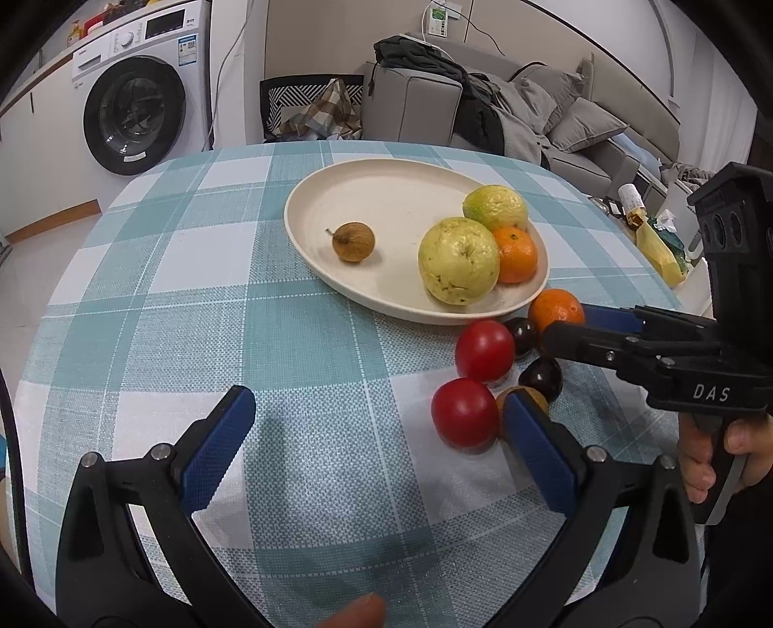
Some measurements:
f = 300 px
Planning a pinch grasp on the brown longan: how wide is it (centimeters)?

2.7

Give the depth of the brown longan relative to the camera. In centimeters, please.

17.9

